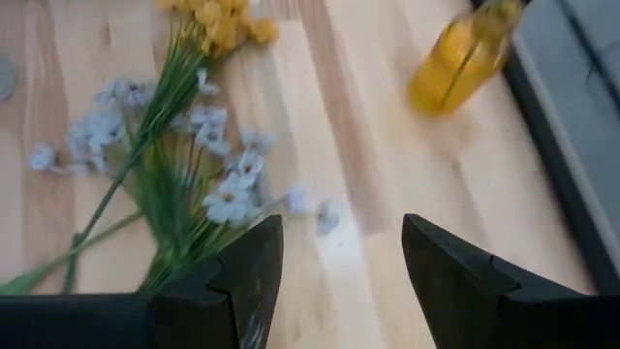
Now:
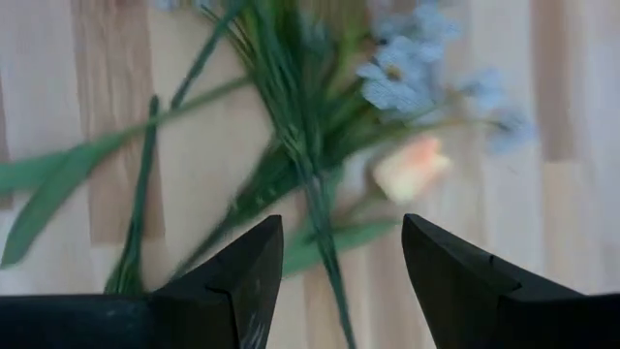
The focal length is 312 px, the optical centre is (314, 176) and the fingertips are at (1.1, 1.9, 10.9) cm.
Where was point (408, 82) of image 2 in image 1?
[238, 202]
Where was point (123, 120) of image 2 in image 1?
[53, 254]
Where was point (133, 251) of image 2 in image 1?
out of view
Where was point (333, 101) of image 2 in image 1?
[197, 219]
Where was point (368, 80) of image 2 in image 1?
[210, 205]
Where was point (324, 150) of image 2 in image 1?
[189, 254]
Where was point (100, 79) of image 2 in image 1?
[38, 228]
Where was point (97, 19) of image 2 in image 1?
[37, 188]
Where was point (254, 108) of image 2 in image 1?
[146, 232]
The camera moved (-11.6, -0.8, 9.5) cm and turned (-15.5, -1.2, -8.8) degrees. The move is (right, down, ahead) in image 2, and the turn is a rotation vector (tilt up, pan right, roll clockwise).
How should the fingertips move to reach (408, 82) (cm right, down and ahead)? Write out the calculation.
Same point in image 1: (238, 202)
Lens distortion: small
Corrected for the turn = (238, 202) rotated by (15.5, 1.2, 8.8) degrees = (247, 106)
Shift in x = 247 − 408 = -161 px
Pixels from centre = 247 − 314 = -67 px
Depth = (focal length × move right − pixels from centre × move ahead) ÷ shift = (312 × (-11.6) − (-67) × 9.5) ÷ (-161) = (-3619.2 − (-636.5)) ÷ (-161) = -2982.7 ÷ (-161) = 18.5 cm
Right of the camera = (x − centre x) × depth ÷ focal length = (408 − 314) × 18.5 ÷ 312 = 5.6 cm
Down from the camera = (y − centre y) × depth ÷ focal length = (82 − 176) × 18.5 ÷ 312 = -5.6 cm
From the fingertips = (right, down, depth) − fingertips = (5.6, -5.6, 18.5) − (1.1, 1.9, 10.9) = (4.5, -7.5, 7.6) cm
Between the fingers? no
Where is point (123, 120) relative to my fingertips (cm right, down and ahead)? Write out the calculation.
Same point in image 1: (53, 254)
Lens distortion: too large to triangulate
Estimated depth ≈ 19.9 cm
Right of the camera = (x − centre x) × depth ÷ focal length = (123 − 314) × 19.9 ÷ 312 = -12.2 cm
Down from the camera = (y − centre y) × depth ÷ focal length = (120 − 176) × 19.9 ÷ 312 = -3.6 cm
From the fingertips = (right, down, depth) − fingertips = (-12.2, -3.6, 19.9) − (1.1, 1.9, 10.9) = (-13.3, -5.5, 9.0) cm
Between the fingers? no
